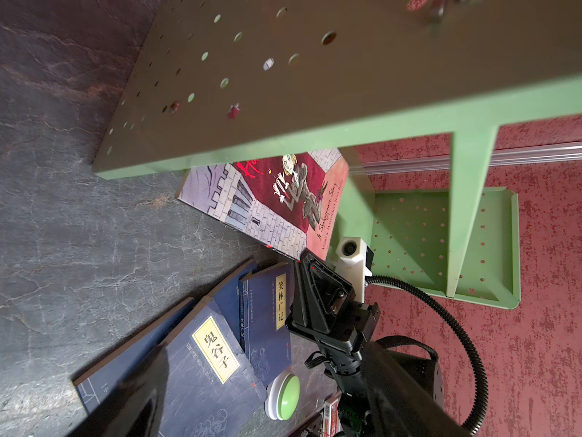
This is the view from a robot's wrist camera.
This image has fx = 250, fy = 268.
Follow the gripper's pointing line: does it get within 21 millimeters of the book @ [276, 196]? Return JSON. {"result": true}
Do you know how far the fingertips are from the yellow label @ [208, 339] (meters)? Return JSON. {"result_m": 0.240}
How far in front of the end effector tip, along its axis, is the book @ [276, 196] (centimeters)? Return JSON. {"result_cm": 15.4}
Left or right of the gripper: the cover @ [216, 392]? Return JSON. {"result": "left"}
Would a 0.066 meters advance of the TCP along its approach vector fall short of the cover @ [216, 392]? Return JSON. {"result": true}
